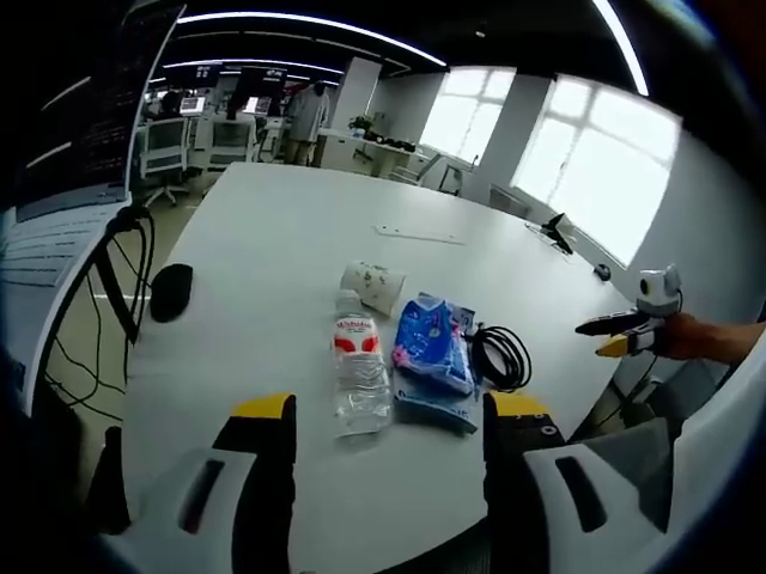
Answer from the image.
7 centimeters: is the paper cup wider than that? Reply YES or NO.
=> NO
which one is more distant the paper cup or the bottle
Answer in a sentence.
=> The paper cup is further away.
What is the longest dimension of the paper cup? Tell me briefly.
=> 8.3 centimeters or so.
